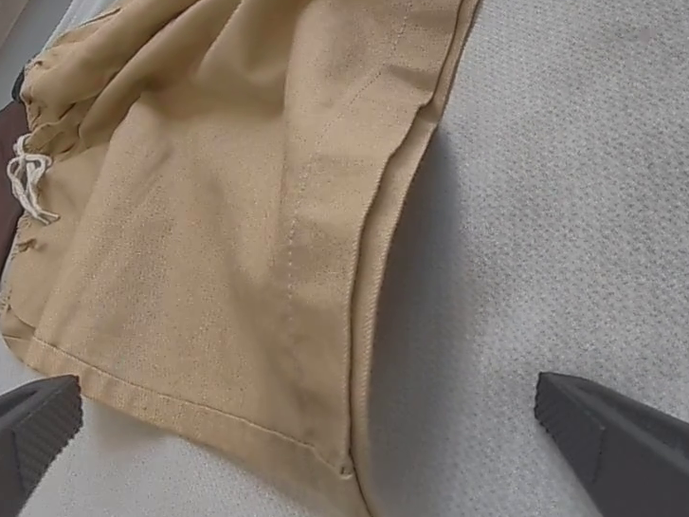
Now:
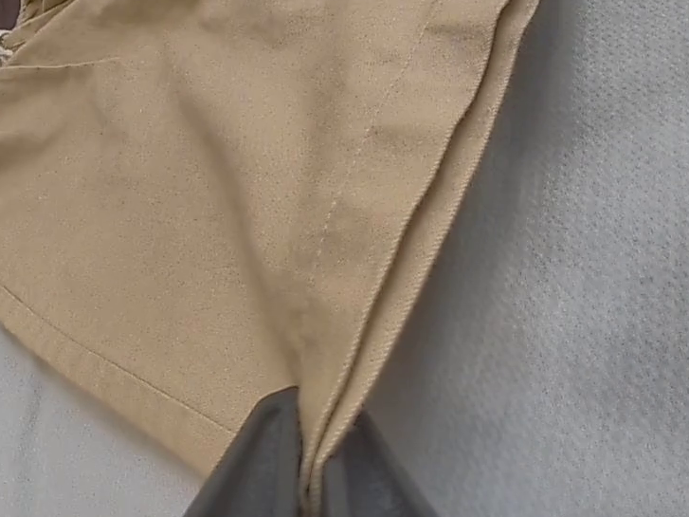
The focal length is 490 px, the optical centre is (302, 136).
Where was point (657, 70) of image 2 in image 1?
[664, 351]
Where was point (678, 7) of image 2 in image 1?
out of view
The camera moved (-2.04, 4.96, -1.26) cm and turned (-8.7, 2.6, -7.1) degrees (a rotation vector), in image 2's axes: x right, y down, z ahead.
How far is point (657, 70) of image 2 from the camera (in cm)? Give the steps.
Match in image 1: (664, 351)
Lens distortion: too large to triangulate
Depth by eye ≈ 9.3 cm
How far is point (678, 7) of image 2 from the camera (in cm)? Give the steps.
Match in image 1: out of view, so can't triangulate
Depth by eye ≈ 9.5 cm
